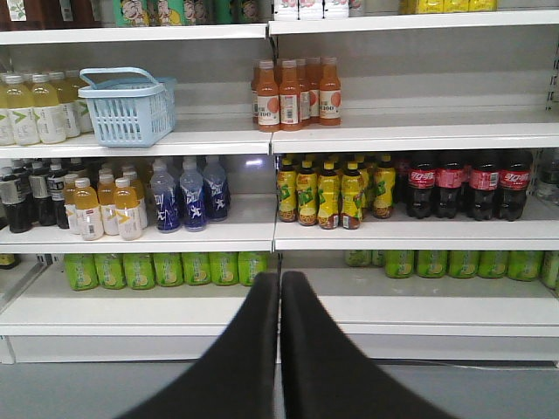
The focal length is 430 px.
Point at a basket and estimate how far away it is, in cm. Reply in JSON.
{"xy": [126, 107], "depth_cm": 110.3}
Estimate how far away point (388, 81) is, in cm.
143.2
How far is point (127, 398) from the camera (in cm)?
126.0
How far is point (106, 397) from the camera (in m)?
1.27
